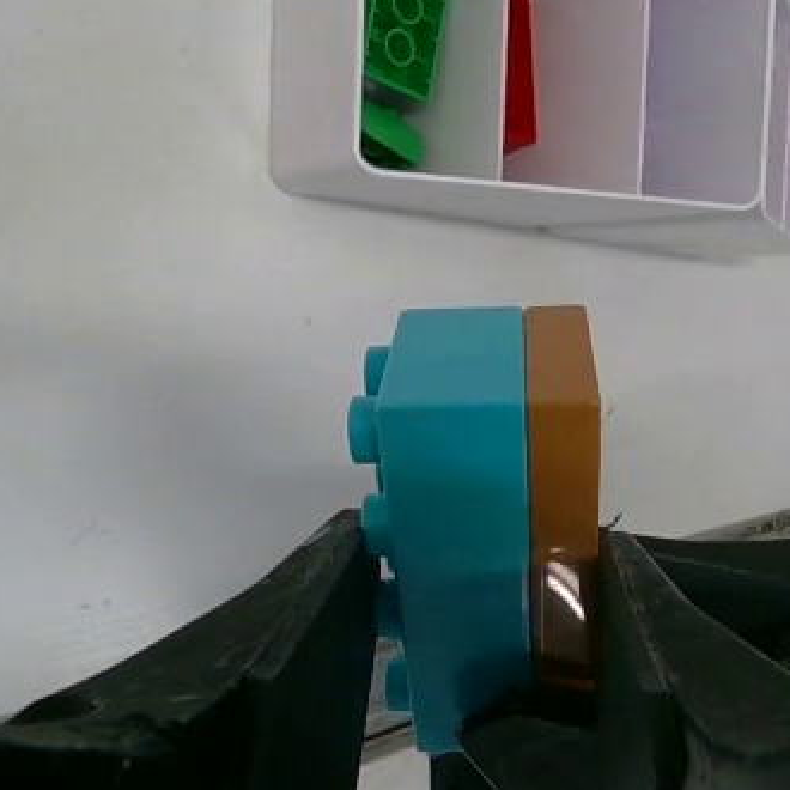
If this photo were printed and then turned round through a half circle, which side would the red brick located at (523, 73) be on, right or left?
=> left
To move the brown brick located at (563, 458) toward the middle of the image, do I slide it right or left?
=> left
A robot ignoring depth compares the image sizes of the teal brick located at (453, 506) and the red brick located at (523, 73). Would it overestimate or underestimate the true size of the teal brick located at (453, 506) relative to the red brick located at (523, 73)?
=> overestimate
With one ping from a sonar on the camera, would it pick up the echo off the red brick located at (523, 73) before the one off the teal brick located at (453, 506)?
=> no
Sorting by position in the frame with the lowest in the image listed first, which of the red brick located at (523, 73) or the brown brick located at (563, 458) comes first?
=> the brown brick
